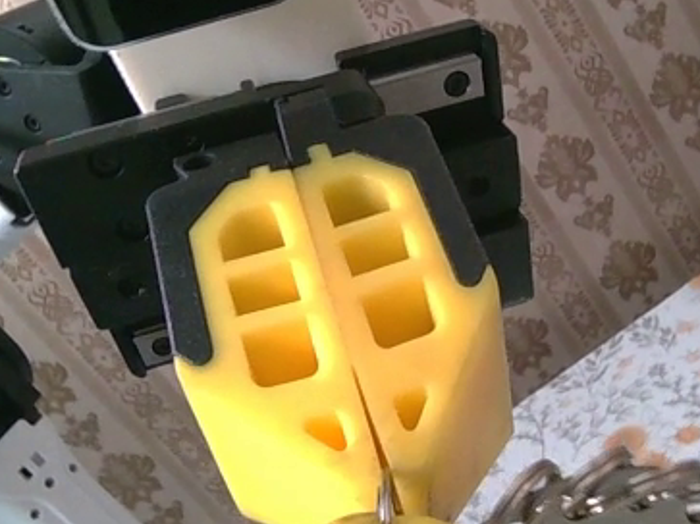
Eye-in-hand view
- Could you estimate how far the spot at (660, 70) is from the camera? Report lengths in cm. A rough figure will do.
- 75 centimetres
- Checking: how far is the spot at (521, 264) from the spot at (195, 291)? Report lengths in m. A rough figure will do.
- 0.09 metres
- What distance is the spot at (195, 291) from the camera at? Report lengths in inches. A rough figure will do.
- 5 inches
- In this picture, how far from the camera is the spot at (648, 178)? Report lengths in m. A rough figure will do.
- 0.78 metres
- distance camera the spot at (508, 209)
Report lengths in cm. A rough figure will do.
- 17 centimetres
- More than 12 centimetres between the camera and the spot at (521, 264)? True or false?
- true
